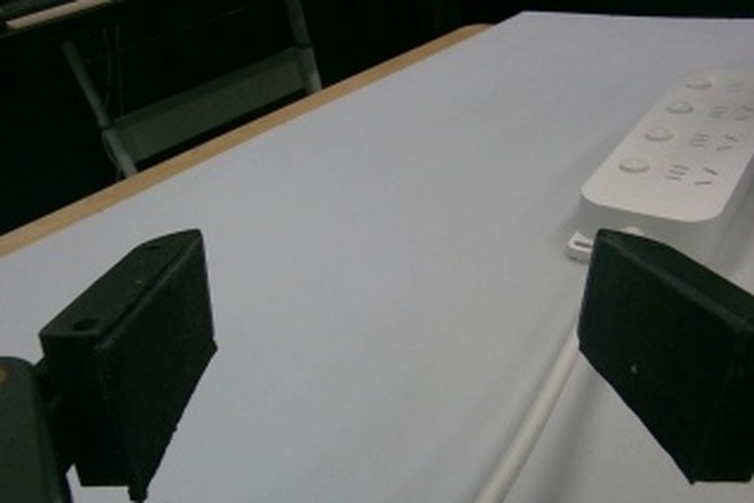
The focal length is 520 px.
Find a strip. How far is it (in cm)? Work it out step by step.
Pixel: (693, 147)
Edge pixels: (622, 139), (740, 197)
Size in the image = sqrt((740 - 622)**2 + (197 - 139)**2) = 131 px
Real size ~ 7.7 cm
Depth = focal length * real size / size in the image = 520 * 7.7 / 131 = 30.6 cm
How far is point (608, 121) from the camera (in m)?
0.417
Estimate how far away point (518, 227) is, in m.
0.326
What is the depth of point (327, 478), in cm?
21.3
